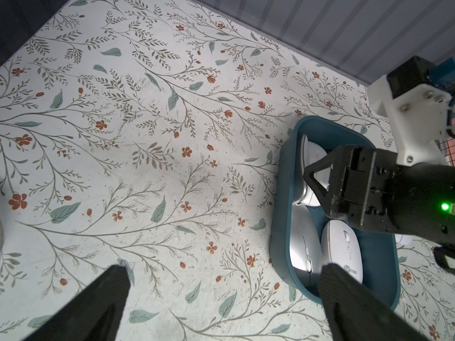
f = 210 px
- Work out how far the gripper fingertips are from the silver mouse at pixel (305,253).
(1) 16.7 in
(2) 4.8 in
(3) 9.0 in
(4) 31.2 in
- 3
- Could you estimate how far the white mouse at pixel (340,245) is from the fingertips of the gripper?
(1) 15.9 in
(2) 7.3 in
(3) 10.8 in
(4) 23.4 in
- 3
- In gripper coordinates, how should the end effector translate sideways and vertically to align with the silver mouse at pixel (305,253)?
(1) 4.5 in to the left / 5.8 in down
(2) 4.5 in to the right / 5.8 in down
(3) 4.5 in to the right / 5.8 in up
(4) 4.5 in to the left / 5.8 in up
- 2
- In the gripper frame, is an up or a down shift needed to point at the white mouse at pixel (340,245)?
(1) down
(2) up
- 1
